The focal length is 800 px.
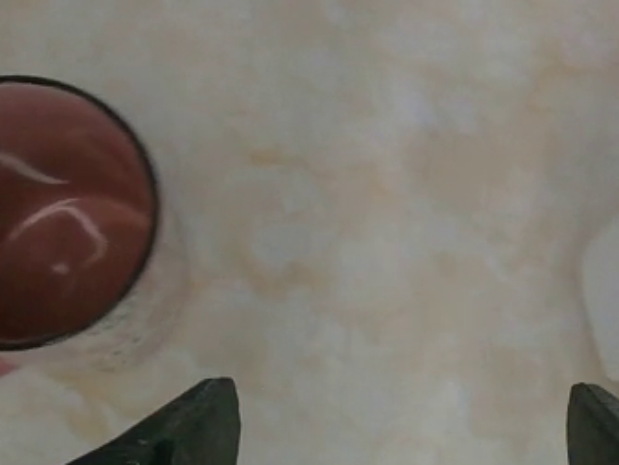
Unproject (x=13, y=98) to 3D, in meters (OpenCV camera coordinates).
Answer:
(-0.094, -0.042, 0.269)

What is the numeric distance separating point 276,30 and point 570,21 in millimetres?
155

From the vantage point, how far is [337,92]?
399 millimetres

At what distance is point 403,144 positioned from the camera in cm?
39.4

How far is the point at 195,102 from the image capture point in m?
0.392

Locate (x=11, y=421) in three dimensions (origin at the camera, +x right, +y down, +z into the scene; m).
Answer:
(-0.127, 0.082, 0.350)

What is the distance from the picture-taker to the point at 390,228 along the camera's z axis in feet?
1.258

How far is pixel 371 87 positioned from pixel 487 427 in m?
0.176

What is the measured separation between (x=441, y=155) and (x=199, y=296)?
0.448 feet

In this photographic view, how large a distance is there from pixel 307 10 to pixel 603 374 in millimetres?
232

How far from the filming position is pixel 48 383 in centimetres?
35.5

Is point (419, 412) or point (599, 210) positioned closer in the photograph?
point (419, 412)

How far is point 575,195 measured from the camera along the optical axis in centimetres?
39.4

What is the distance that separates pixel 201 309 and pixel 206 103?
3.90 inches

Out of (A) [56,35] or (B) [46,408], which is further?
(A) [56,35]

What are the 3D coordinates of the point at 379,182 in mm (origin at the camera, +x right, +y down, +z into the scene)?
(35, -24, 389)

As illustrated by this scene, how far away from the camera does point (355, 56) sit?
0.404 metres

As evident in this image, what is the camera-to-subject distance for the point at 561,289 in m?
0.382

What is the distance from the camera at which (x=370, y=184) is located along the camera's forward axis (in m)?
0.388

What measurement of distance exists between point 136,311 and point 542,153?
0.226 meters
